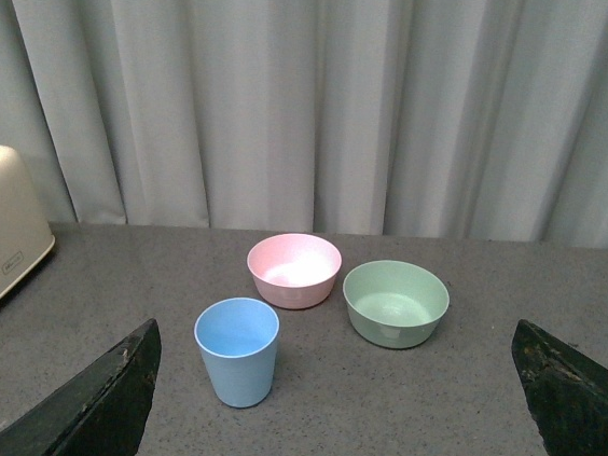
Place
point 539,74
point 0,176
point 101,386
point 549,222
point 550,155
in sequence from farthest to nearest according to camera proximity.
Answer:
point 549,222
point 550,155
point 539,74
point 0,176
point 101,386

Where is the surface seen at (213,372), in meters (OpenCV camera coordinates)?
(-0.081, 0.130, 0.383)

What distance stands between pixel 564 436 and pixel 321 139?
0.60 meters

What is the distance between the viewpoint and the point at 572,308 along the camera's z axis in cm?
54.5

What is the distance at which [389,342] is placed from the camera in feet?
1.55

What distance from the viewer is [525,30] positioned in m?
0.58

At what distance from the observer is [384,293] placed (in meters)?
0.55

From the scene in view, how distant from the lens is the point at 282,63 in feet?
1.85

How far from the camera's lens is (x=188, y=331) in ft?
1.64

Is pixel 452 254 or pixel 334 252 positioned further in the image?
pixel 452 254

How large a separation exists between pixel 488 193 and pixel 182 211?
50.3 centimetres

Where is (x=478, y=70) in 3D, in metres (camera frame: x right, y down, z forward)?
(0.230, -0.208, 0.574)

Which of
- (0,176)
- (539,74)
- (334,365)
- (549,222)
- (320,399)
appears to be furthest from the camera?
(549,222)

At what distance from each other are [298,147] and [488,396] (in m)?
0.40

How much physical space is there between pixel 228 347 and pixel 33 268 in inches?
14.07

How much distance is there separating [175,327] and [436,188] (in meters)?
0.44

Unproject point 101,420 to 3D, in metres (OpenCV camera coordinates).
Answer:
(-0.035, 0.034, 0.073)

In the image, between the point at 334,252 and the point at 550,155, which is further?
the point at 550,155

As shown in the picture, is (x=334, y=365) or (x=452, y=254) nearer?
(x=334, y=365)

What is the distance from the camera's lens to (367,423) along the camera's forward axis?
1.304 feet

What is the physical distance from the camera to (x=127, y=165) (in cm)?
67.7

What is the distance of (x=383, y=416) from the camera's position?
40.5cm

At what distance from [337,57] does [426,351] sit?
1.306 feet
